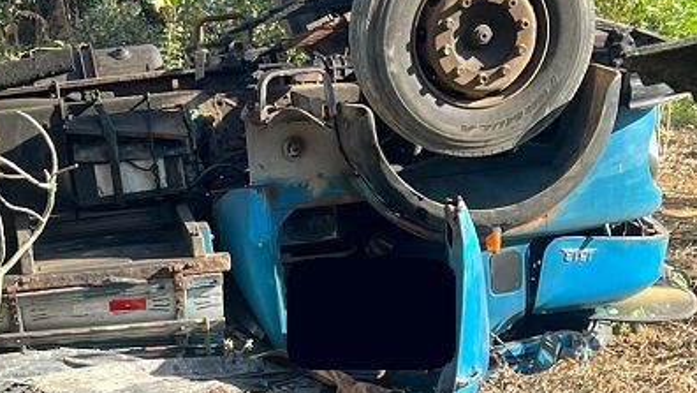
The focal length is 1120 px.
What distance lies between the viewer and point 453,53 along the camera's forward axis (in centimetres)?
454

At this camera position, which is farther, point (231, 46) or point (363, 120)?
point (231, 46)

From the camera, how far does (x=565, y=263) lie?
5.15m

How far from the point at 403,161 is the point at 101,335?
154 cm

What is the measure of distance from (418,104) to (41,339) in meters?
1.79

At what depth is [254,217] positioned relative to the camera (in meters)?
4.72

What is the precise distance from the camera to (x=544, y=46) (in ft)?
15.5

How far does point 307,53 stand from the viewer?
5.38 metres

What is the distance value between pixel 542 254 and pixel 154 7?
41.3ft

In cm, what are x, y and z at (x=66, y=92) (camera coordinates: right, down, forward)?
(-130, -48, 510)

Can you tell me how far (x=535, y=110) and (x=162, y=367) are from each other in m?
1.87

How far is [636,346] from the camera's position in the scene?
5.70 m

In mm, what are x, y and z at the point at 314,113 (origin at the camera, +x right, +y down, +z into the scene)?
(-144, -347, 4679)

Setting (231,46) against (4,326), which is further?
(231,46)

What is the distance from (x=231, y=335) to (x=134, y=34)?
43.0 feet

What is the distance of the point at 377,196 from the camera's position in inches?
185

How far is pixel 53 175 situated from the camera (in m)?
2.64

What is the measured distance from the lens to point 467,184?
510 centimetres

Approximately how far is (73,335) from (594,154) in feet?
7.76

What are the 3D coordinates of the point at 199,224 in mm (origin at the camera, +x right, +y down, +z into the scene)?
(-623, 118, 4663)
